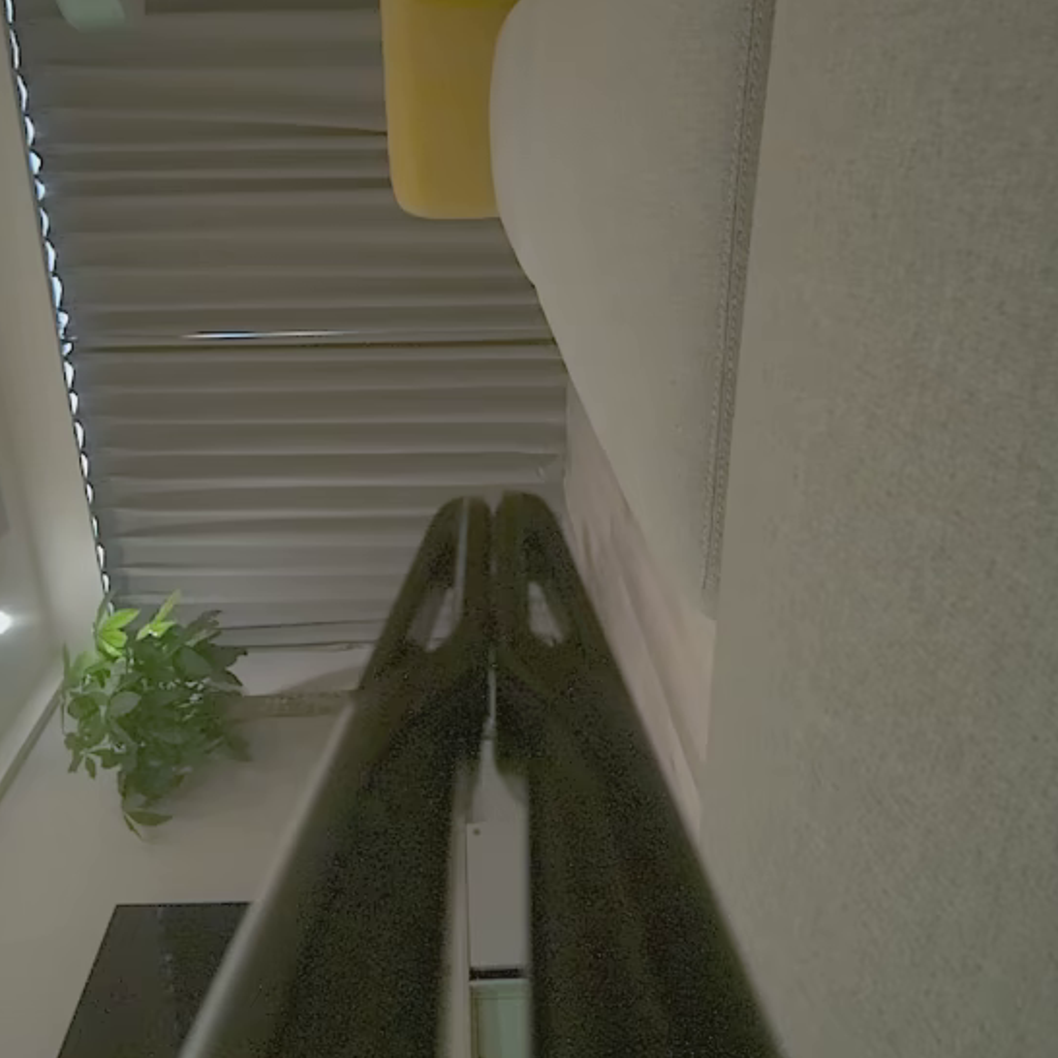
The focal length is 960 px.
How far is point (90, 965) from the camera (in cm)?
286.7
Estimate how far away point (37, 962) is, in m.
2.90
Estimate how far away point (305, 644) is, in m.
4.39
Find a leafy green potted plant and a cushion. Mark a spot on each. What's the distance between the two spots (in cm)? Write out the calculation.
Leafy green potted plant: at (150, 684), depth: about 347.6 cm
Cushion: at (632, 39), depth: about 70.0 cm
Offset in the image plane: about 175.9 cm
Depth offset = 347.6 - 70.0 = 277.6 cm
Distance = sqrt(offset in the image plane^2 + depth offset^2) = sqrt(175.9^2 + 277.6^2) = 328.6 cm
